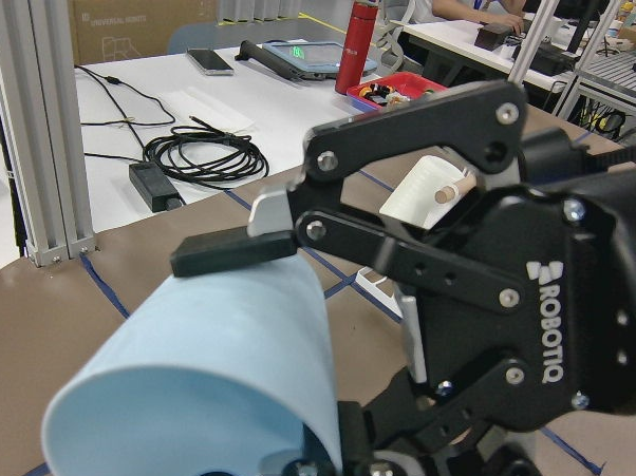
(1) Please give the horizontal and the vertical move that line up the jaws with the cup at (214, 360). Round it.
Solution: 3 cm left, 4 cm up
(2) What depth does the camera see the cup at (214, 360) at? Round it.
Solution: 12 cm
